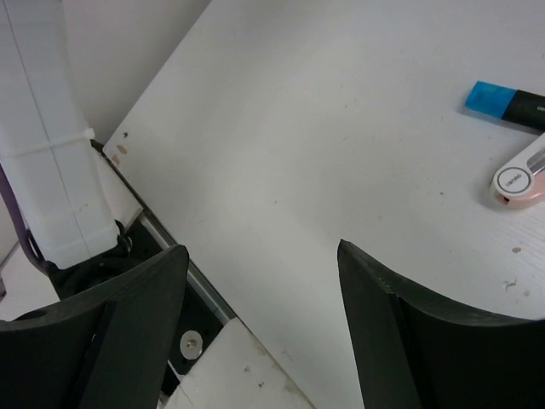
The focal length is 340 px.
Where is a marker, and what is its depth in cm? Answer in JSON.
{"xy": [519, 106], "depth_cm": 27.0}
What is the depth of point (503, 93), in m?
0.28
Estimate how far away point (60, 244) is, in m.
0.26
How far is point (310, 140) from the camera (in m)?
0.37
